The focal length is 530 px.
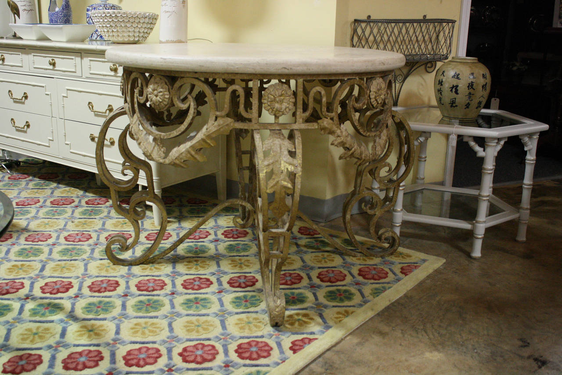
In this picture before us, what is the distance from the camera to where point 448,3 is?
281 cm

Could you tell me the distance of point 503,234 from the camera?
8.39 ft

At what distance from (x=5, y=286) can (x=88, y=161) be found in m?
1.03

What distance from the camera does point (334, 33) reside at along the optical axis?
2.38 metres

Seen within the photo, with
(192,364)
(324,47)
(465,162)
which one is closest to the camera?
(192,364)

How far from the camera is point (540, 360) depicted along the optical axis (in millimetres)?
1554

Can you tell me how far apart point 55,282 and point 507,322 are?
5.23 feet

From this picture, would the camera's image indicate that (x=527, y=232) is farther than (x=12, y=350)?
Yes

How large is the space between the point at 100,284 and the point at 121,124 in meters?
0.93

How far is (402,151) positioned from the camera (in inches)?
83.7

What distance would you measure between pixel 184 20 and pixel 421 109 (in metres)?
1.23

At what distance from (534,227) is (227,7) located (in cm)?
191

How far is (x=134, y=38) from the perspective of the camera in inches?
106

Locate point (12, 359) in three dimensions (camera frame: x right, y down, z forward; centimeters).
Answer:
(-74, 48, 147)

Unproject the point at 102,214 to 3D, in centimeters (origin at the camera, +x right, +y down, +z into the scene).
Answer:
(-89, 14, 266)

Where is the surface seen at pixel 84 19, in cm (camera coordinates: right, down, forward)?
(-128, -109, 345)

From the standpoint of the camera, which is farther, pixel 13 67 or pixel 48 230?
pixel 13 67

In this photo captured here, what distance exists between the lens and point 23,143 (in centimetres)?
314

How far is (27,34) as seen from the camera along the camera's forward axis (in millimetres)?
3053

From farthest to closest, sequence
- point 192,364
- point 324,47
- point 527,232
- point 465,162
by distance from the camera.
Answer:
point 465,162 → point 527,232 → point 324,47 → point 192,364

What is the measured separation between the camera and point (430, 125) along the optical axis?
228cm

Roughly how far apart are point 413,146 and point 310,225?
1.71 ft

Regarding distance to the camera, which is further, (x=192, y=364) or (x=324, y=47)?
(x=324, y=47)
